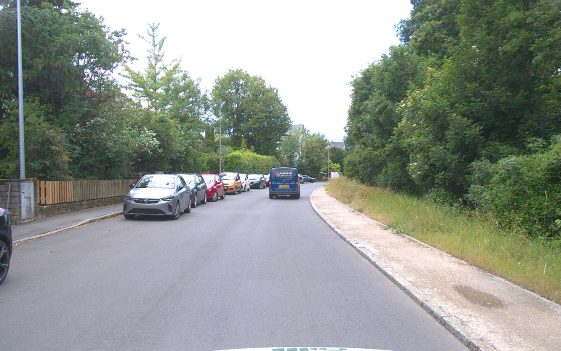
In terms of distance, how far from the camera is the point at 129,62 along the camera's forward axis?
2160cm

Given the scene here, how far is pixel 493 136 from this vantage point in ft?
49.8

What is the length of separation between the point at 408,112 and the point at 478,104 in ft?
16.2

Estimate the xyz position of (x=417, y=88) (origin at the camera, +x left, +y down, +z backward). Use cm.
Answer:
(-624, -376, -2215)

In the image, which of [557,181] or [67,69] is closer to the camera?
[557,181]

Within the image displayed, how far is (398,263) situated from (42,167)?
12635 mm

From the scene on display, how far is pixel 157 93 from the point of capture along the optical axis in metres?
38.7

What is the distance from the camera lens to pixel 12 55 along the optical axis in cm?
1761

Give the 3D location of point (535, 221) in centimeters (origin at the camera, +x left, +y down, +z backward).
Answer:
(-580, 108, -1095)

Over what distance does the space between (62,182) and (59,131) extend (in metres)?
1.65

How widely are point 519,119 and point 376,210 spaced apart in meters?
5.32

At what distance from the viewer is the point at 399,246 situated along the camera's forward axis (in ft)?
32.4

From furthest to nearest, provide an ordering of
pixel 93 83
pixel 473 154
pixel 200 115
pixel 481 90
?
1. pixel 200 115
2. pixel 93 83
3. pixel 473 154
4. pixel 481 90

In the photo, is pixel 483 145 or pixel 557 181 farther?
pixel 483 145

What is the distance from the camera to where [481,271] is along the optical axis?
7207mm

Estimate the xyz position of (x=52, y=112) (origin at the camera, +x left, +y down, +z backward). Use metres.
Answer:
(9.30, -2.28, -18.85)

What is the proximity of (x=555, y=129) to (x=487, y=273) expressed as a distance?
31.6 feet

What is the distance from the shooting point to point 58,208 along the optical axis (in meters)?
15.4

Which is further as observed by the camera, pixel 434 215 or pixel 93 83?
pixel 93 83

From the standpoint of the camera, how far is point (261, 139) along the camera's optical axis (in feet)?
240

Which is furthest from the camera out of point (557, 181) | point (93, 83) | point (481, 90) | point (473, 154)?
point (93, 83)

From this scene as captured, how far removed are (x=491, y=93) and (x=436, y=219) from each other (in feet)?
17.7

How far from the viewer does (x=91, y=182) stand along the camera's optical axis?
18281 mm
